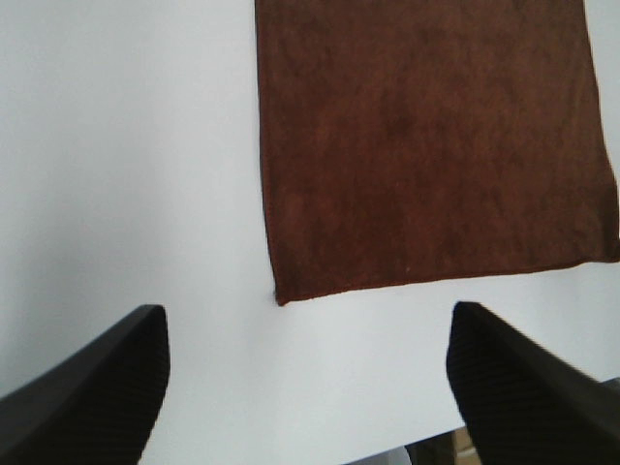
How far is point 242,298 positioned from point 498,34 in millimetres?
296

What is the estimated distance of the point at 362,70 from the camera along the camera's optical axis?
31.2 centimetres

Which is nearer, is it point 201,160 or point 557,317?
point 201,160

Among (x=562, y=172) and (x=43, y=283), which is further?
(x=562, y=172)

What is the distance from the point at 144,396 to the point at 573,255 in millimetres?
383

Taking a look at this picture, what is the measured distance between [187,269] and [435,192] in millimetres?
177

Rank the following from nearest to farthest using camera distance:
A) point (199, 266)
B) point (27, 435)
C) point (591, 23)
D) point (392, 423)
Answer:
point (27, 435), point (199, 266), point (392, 423), point (591, 23)

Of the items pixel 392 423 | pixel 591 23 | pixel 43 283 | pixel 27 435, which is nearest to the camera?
pixel 27 435

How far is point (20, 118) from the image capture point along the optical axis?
0.705 ft

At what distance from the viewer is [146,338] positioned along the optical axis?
10.4cm

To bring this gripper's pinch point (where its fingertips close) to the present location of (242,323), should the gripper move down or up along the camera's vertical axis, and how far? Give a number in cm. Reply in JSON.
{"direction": "down", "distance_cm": 2.7}

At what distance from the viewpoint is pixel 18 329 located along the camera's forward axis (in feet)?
0.66

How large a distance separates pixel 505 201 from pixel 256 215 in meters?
0.20

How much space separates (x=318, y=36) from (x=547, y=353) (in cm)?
25.1

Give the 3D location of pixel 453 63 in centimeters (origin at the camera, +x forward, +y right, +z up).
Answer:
(35.5, 10.8, 10.9)

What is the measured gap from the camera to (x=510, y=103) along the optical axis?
380 millimetres

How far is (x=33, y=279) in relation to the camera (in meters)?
0.21

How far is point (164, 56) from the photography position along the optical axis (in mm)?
252

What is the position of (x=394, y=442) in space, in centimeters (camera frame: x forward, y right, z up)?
(28.7, 5.2, -13.7)

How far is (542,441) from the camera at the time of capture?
0.262ft

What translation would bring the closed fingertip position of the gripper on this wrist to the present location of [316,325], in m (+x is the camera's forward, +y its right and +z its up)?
(0.150, 0.005, -0.033)

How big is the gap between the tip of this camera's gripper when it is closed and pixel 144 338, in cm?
3.9

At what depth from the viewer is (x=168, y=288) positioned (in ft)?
0.77

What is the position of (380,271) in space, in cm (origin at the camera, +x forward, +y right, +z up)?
(29.6, 4.5, -3.7)

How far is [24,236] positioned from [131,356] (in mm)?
143

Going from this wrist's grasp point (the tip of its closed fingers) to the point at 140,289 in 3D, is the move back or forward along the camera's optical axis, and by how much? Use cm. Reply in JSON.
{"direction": "forward", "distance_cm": 10.7}
